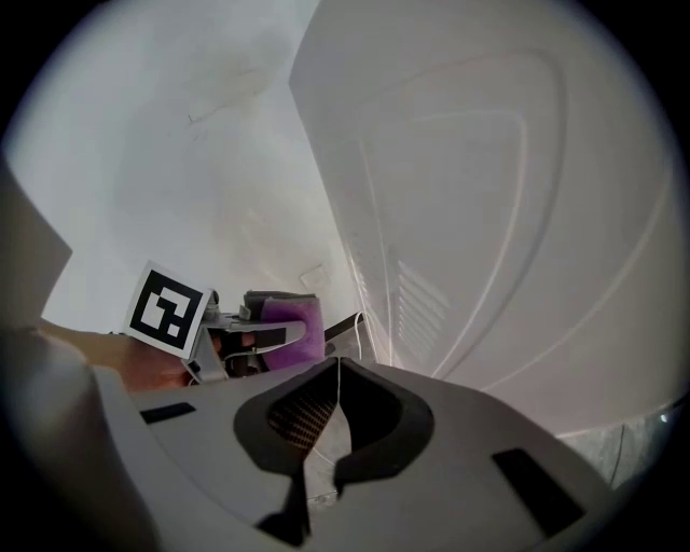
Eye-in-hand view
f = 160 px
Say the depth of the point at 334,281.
60.3 centimeters.
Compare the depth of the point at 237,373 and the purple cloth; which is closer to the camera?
The point at 237,373.
